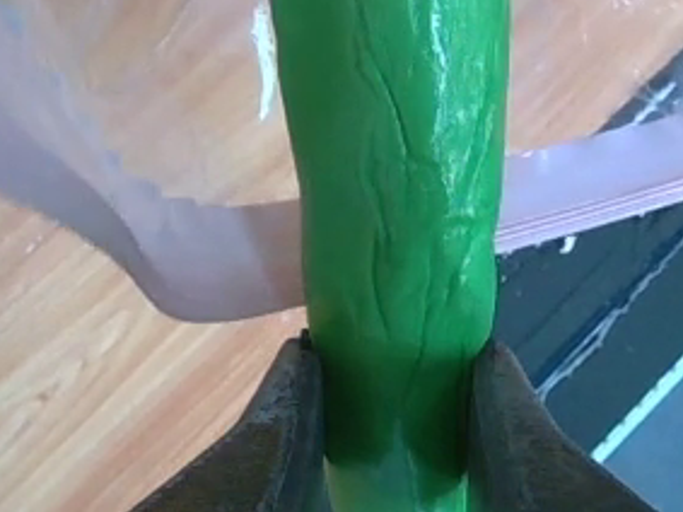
The surface at 276,489 is how far from the surface at 676,220?
A: 14 inches
B: 4 inches
C: 26 inches
D: 7 inches
=> A
Find the distance between the surface at 679,95 and the camera.
A: 27 inches
B: 15 inches
=> B
Is it the surface at 276,489 or the surface at 146,64 that's farther from the camera?
A: the surface at 146,64
B: the surface at 276,489
=> A
Could you work out the distance between the surface at 172,175 and the surface at 358,187?
A: 8 inches
B: 4 inches
C: 1 inch
D: 2 inches
=> A
What's the distance from my viewpoint to the surface at 126,404?
A: 27 inches
B: 3 inches
C: 6 inches
D: 13 inches
=> D
From the camera, how far is the surface at 358,187?
A: 5 inches
B: 3 inches
C: 7 inches
D: 12 inches
=> A
What's the depth to the surface at 676,220?
A: 10 inches
B: 4 inches
C: 6 inches
D: 16 inches
=> D
Where along the depth axis is the surface at 172,175, counting from the camera?
A: 12 inches
B: 21 inches
=> A
